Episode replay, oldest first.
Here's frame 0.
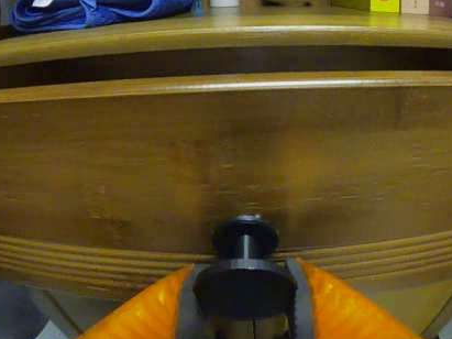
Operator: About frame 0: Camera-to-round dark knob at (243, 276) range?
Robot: Roughly 11.5 cm.
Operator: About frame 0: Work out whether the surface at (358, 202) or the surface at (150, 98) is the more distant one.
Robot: The surface at (358, 202).
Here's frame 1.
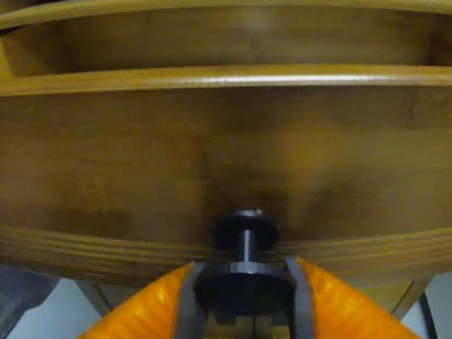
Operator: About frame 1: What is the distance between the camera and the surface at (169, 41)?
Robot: Roughly 39.9 cm.
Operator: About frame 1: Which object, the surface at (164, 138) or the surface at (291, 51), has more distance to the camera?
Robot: The surface at (291, 51).
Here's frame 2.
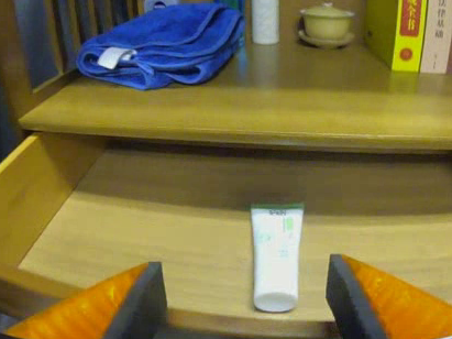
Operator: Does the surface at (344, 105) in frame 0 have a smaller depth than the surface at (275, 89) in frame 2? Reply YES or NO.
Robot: YES.
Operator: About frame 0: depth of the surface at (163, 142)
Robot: Roughly 13.4 cm.
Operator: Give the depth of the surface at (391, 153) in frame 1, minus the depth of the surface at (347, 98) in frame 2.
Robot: -22.6 cm.
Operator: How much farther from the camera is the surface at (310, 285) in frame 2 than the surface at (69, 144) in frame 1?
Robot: 16.4 cm.
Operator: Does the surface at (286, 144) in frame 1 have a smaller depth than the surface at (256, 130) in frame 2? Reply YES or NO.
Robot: YES.
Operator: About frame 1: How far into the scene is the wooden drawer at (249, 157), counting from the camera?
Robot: Roughly 14.1 cm.
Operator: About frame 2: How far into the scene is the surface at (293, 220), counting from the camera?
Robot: Roughly 36.2 cm.
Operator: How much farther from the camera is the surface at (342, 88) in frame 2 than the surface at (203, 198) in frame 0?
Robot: 24.2 cm.
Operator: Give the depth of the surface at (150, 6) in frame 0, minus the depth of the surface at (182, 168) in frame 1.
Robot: 15.6 cm.
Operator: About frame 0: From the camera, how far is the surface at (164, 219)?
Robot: Roughly 15.4 cm.
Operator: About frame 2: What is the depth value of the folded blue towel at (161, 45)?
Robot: Roughly 39.3 cm.
